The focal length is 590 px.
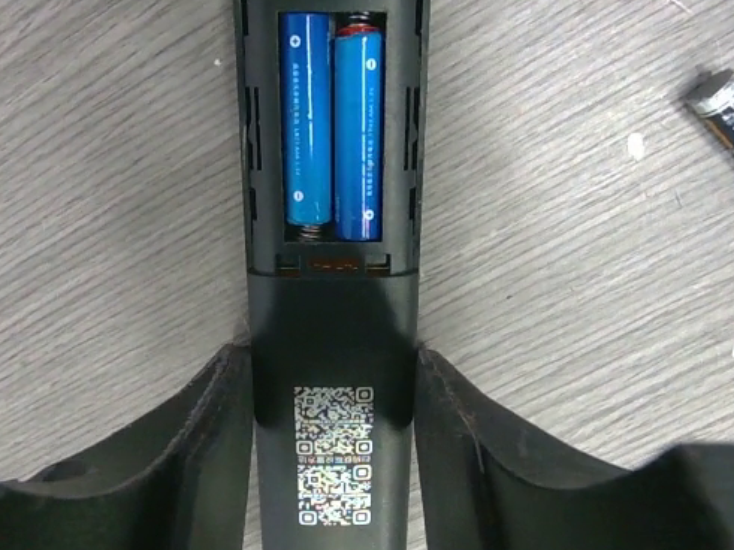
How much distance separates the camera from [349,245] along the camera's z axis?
12.7 cm

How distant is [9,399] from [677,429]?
0.180 metres

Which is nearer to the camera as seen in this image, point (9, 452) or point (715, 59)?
point (715, 59)

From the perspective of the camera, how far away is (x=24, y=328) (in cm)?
14.6

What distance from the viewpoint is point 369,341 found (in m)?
0.134

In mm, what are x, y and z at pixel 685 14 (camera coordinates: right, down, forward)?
(68, -55, 127)

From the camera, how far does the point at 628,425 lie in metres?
0.158

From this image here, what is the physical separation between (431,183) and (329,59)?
0.120 feet

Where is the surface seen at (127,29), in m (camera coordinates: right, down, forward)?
(-0.052, -0.053, 0.125)

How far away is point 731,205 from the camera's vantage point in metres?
0.140

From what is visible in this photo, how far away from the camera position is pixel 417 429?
0.443 ft

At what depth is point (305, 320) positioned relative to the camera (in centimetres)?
13.2

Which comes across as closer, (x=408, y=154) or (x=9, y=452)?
(x=408, y=154)

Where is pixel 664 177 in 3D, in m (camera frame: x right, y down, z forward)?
(0.069, -0.023, 0.138)

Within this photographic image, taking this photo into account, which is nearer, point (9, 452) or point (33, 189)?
point (33, 189)

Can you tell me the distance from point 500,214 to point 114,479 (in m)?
0.102

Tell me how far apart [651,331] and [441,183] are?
66 mm

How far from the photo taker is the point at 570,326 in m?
0.149

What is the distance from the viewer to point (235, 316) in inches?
5.76

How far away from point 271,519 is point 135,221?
82 millimetres
